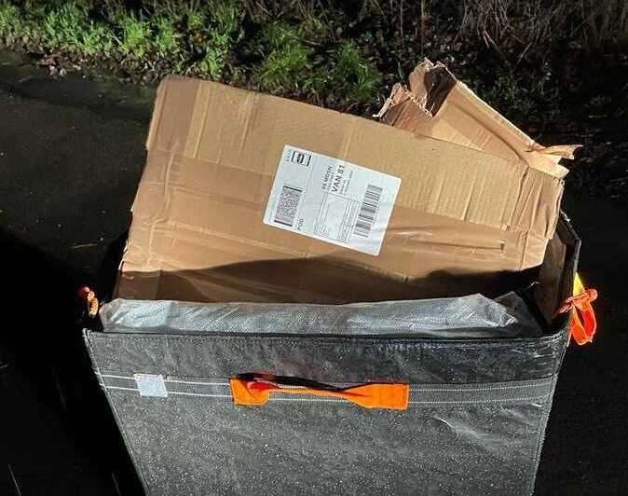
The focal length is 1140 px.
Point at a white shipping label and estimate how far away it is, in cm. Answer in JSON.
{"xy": [332, 199], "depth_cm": 140.8}
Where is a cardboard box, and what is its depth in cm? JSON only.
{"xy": [382, 204], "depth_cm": 140.7}
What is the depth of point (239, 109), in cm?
142.2
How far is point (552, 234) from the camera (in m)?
1.397
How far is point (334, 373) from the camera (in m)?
1.292
